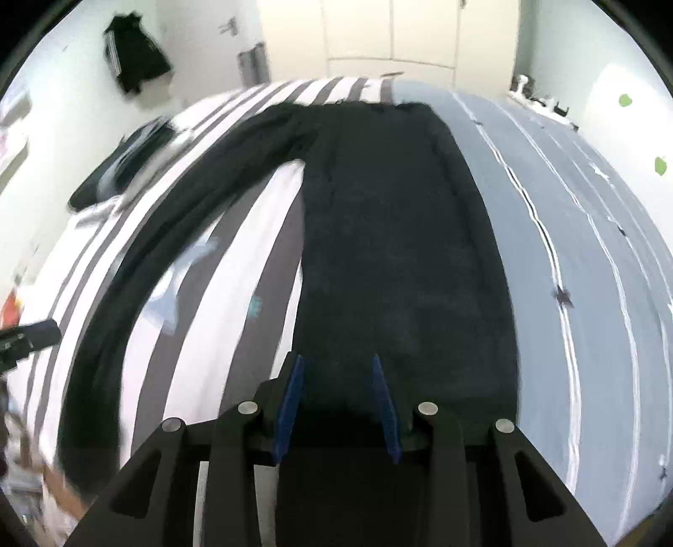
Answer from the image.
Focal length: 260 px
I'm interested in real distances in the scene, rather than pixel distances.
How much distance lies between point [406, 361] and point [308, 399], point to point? It's about 86 mm.
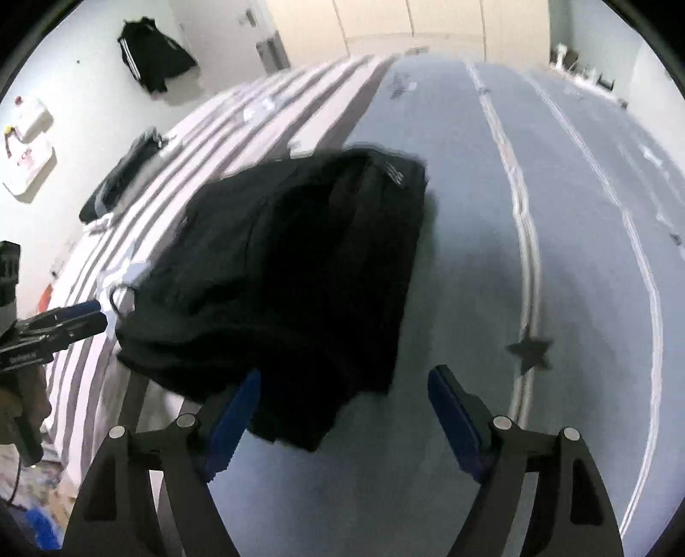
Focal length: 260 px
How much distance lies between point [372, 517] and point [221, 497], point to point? It's about 121 mm.
